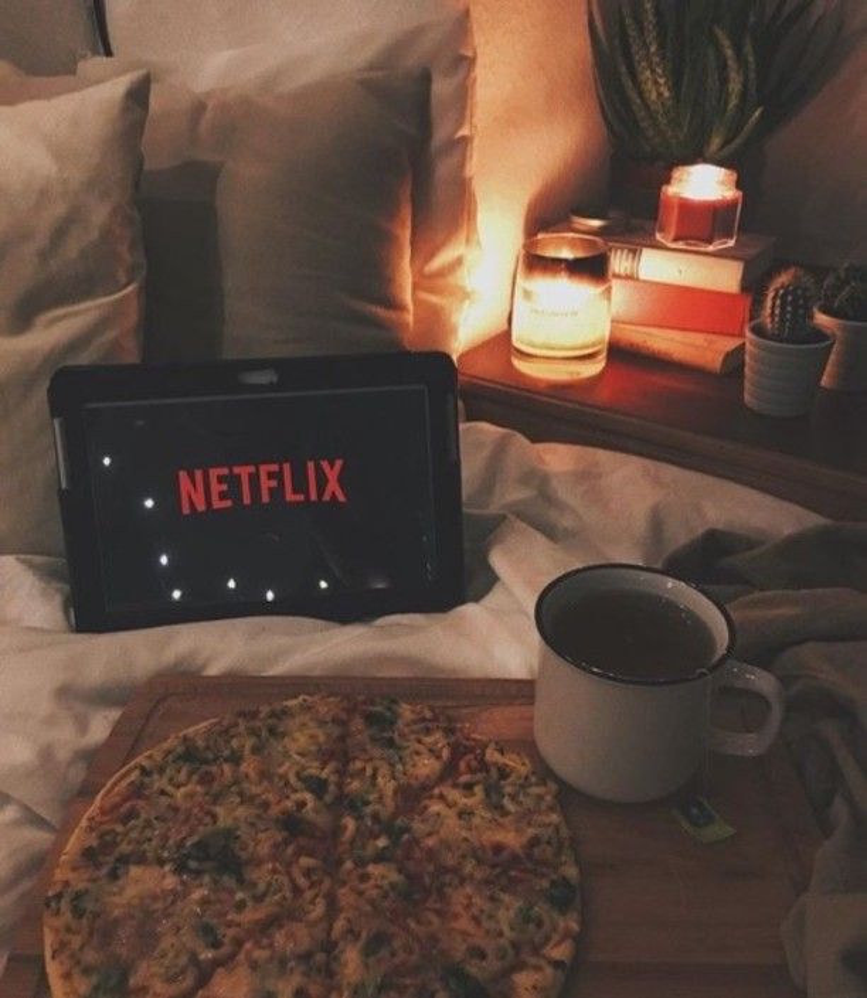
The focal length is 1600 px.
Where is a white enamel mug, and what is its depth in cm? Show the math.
Pixel: (635, 709)
Edges: (539, 664), (768, 746)
Apparent size = √((768 − 539)² + (746 − 664)²) = 243 px
Physical size ≈ 12.9 cm
Distance = focal length × physical size ÷ apparent size = 1600 × 12.9 ÷ 243 = 84.9 cm
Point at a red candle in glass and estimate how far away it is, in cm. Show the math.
Pixel: (699, 207)
Edges: (670, 245), (727, 170)
Apparent size = √((727 − 670)² + (245 − 170)²) = 94 px
Physical size ≈ 7.9 cm
Distance = focal length × physical size ÷ apparent size = 1600 × 7.9 ÷ 94 = 134.5 cm
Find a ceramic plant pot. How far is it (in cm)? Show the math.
Pixel: (782, 373)
Edges: (747, 405), (826, 333)
Apparent size = √((826 − 747)² + (405 − 333)²) = 107 px
Physical size ≈ 8.1 cm
Distance = focal length × physical size ÷ apparent size = 1600 × 8.1 ÷ 107 = 121.1 cm
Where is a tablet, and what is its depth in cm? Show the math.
Pixel: (258, 489)
Edges: (60, 494), (459, 483)
Apparent size = √((459 − 60)² + (494 − 483)²) = 399 px
Physical size ≈ 25.0 cm
Distance = focal length × physical size ÷ apparent size = 1600 × 25.0 ÷ 399 = 100.3 cm
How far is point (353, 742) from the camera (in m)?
0.879
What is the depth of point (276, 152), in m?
1.111
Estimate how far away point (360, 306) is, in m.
1.142
